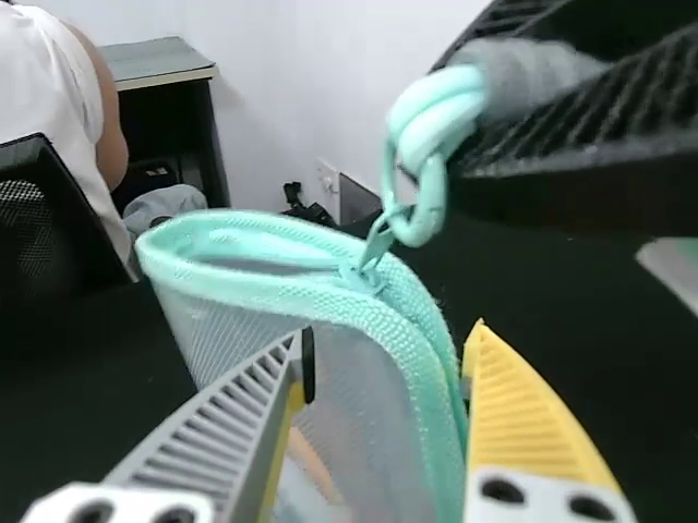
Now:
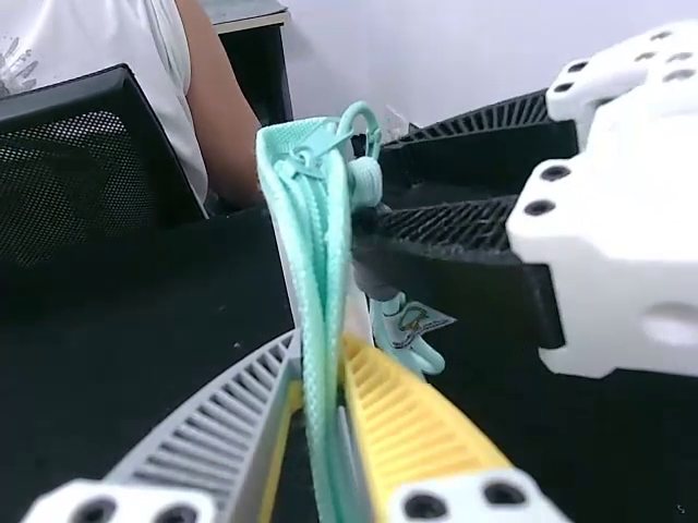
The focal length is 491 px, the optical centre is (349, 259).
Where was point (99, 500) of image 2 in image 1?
on the gripper
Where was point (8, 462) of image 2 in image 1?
out of view
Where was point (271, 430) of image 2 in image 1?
on the gripper
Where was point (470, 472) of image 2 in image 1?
on the gripper
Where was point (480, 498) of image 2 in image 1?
on the gripper
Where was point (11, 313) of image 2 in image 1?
out of view
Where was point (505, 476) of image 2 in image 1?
on the gripper
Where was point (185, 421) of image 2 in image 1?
on the gripper
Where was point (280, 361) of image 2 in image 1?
on the gripper
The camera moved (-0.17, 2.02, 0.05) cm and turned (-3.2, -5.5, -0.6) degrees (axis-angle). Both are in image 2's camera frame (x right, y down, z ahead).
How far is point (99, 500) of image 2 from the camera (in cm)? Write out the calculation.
Match in image 1: it moves with the camera, so can't triangulate
Depth by eye ≈ 7.7 cm
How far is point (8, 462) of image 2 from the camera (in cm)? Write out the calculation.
Match in image 1: out of view, so can't triangulate
Depth by eye ≈ 34.7 cm
